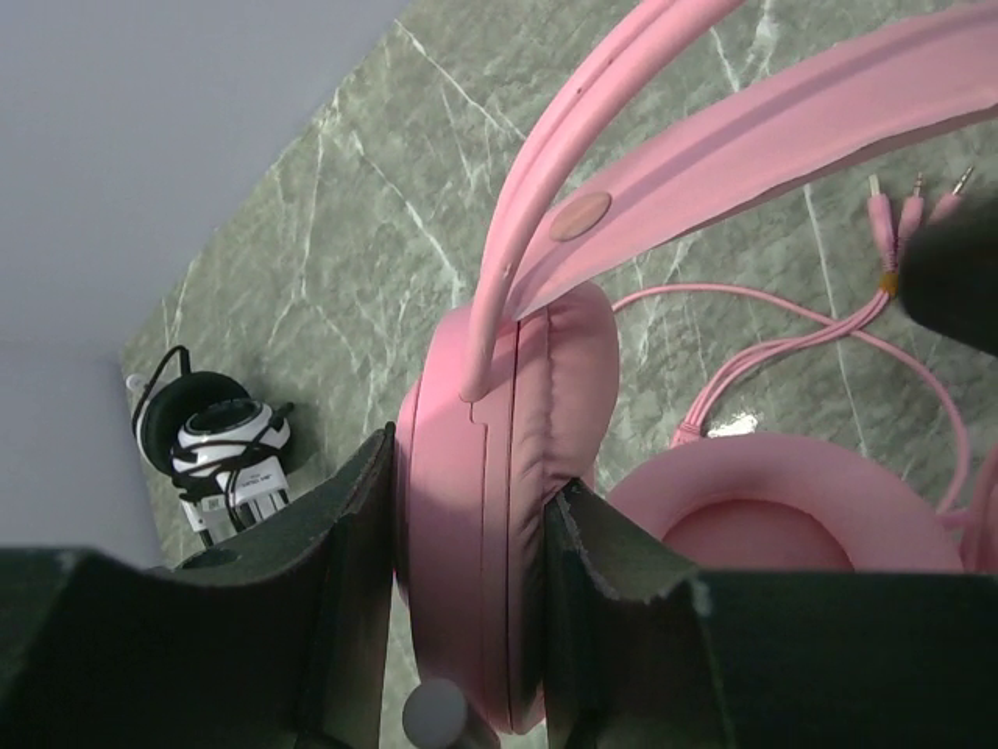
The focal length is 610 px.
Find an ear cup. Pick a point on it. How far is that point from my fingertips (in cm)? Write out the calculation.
Where the fingertips would meet: at (472, 451), depth ≈ 14.9 cm
Ear cup: at (195, 390), depth ≈ 54.3 cm
Forward = object depth − fingertip depth = 54.3 − 14.9 = 39.4 cm
Right of the fingertips ≈ -26.3 cm
Down from the fingertips ≈ -0.7 cm
Straight-line distance = √(forward² + right² + down²) = √(39.4² + (-26.3)² + (-0.7)²) = 47.4 cm
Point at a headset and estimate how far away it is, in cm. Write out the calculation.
Position in the image: (220, 443)
Edges: (160, 472), (264, 403)
Span in pixels = √((264 − 160)² + (472 − 403)²) = 125 px
Actual span ≈ 10.5 cm
Depth = focal length × actual span / span in pixels = 610 × 10.5 / 125 = 51.2 cm
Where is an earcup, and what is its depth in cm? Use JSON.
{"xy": [764, 500], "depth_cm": 19.7}
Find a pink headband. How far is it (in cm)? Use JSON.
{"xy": [913, 81], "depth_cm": 8.3}
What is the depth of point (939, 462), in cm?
30.2
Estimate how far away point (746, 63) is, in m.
0.375
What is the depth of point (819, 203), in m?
0.345
